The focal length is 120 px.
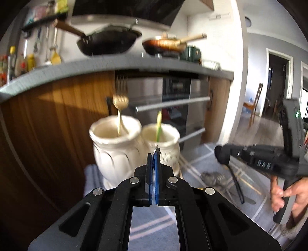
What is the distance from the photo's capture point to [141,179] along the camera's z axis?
84 mm

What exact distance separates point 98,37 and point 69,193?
0.743 m

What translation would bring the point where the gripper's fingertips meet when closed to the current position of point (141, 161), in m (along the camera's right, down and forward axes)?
(-0.021, 0.020, 0.058)

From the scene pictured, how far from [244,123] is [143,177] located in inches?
100.67

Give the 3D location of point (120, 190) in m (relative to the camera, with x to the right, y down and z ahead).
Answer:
(-0.022, 0.040, 0.067)

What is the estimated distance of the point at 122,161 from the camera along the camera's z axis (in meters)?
0.166

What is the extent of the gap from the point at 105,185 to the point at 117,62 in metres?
0.338

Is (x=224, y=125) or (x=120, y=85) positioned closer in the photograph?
(x=120, y=85)

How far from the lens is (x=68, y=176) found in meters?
0.371

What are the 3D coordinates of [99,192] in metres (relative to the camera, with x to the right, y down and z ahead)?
(-0.036, 0.043, 0.064)

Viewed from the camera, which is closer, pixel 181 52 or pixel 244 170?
pixel 244 170

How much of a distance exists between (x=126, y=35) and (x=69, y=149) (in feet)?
1.860

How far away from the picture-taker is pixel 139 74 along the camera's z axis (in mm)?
459

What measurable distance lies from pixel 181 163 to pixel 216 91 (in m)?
0.701

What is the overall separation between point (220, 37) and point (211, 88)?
26.42 inches

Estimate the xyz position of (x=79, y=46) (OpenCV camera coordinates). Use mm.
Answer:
(-388, -424, 418)

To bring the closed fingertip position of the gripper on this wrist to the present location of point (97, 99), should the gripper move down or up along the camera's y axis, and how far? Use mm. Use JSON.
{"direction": "up", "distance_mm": 128}

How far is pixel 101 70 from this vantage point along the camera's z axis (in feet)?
1.055

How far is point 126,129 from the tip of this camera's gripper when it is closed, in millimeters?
103

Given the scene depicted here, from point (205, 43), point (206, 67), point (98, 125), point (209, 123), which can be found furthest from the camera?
point (205, 43)

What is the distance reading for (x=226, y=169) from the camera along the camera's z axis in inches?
11.34

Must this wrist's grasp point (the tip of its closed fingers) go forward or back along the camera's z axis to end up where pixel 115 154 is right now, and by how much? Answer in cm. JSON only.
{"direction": "forward", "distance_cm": 3.0}

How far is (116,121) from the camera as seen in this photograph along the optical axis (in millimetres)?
213

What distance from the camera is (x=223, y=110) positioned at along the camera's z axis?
97.2 centimetres

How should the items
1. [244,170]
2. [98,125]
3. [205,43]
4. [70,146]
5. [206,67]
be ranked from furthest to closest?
[205,43] → [206,67] → [70,146] → [244,170] → [98,125]

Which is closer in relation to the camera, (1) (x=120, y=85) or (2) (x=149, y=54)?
(1) (x=120, y=85)

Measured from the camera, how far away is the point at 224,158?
176 mm
